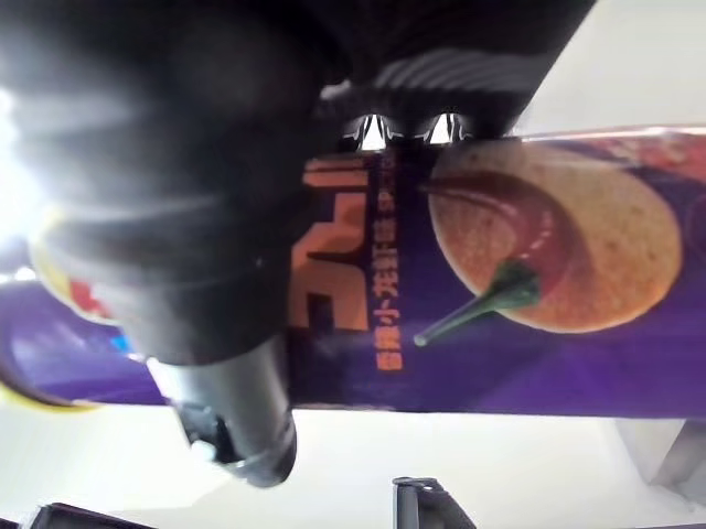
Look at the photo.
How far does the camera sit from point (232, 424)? 2.9 inches
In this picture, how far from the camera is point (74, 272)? 2.2 inches
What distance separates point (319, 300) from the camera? 3.1 inches
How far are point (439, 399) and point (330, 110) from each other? 2.7 inches
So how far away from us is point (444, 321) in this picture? 2.9 inches
